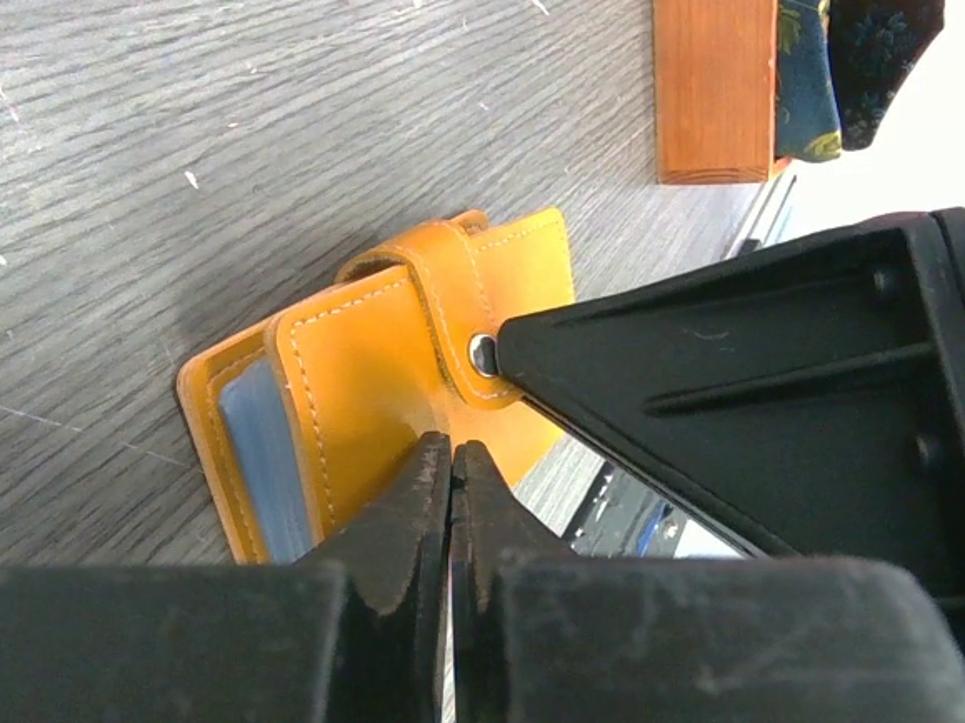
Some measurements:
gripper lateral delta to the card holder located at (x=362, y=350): Left by 15 mm.
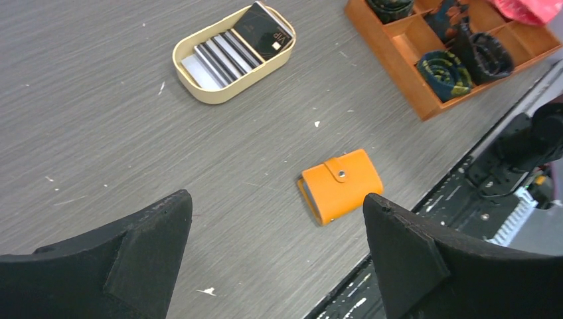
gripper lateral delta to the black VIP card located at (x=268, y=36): Left by 17 mm.
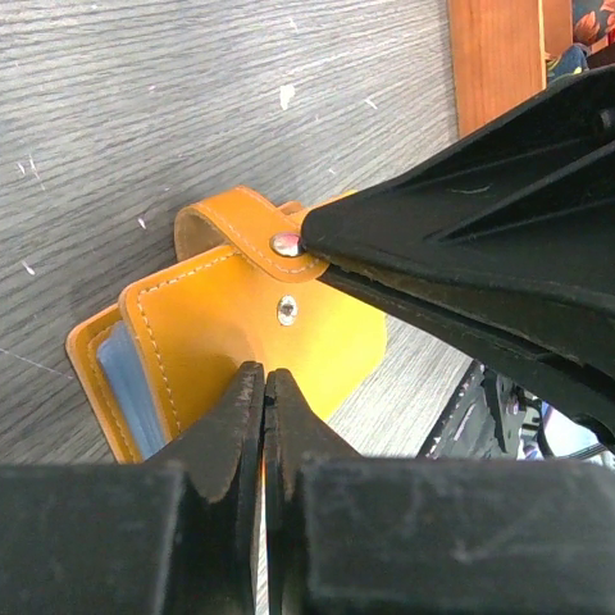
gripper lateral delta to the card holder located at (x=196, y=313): Left by 15 mm.
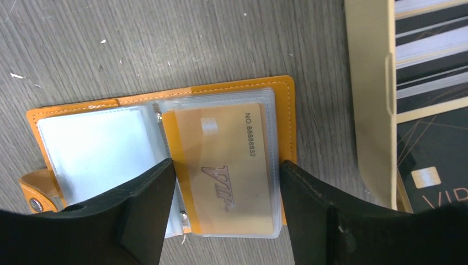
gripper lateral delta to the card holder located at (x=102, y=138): Left by 72 mm.
